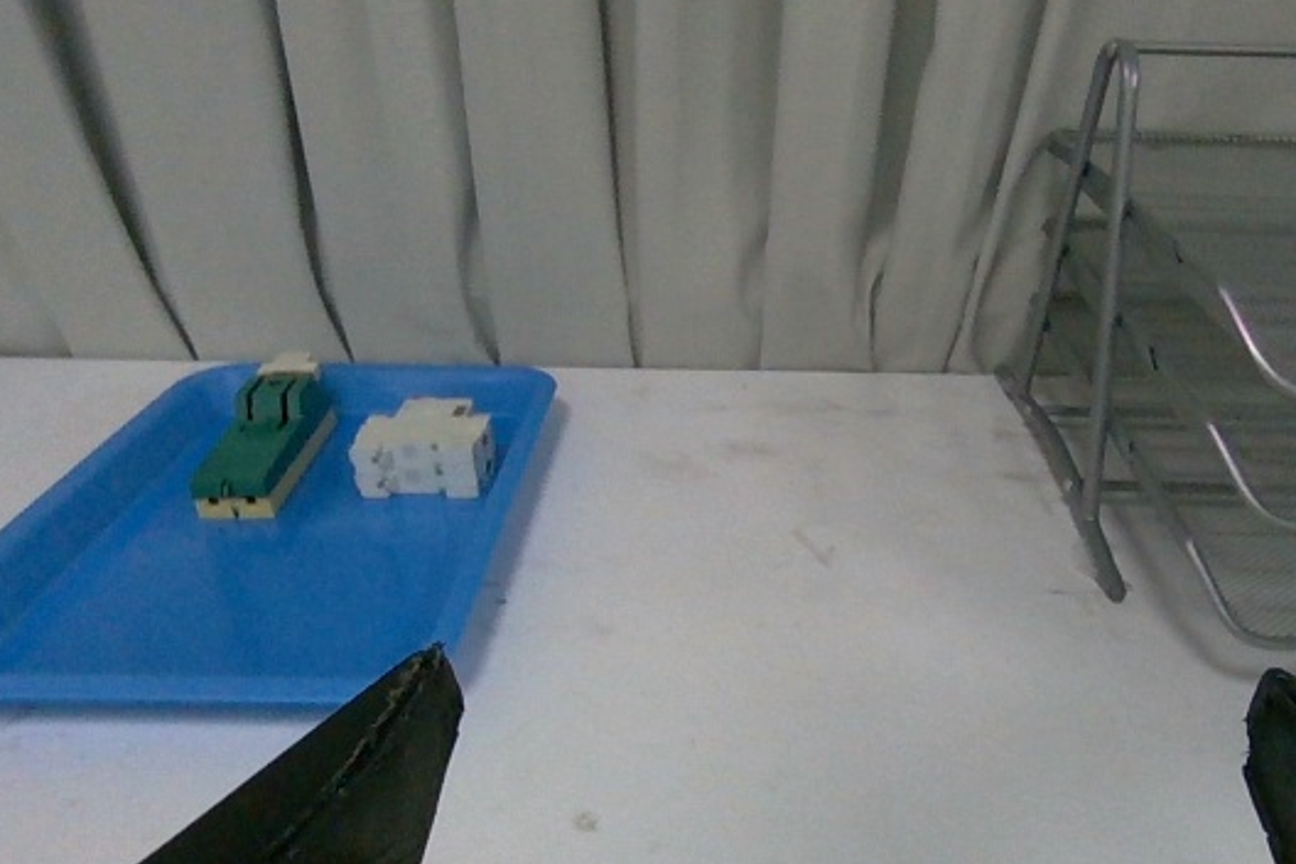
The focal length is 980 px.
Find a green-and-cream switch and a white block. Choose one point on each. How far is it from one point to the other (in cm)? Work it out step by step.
Green-and-cream switch: at (266, 440), depth ≈ 60.0 cm
White block: at (425, 450), depth ≈ 57.9 cm
Gap across the image ≈ 10.6 cm
Depth gap = 60.0 - 57.9 = 2.1 cm
Distance = sqrt(gap across the image^2 + depth gap^2) = sqrt(10.6^2 + 2.1^2) = 10.8 cm
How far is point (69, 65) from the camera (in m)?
0.624
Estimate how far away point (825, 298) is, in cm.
70.9
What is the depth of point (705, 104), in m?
0.632
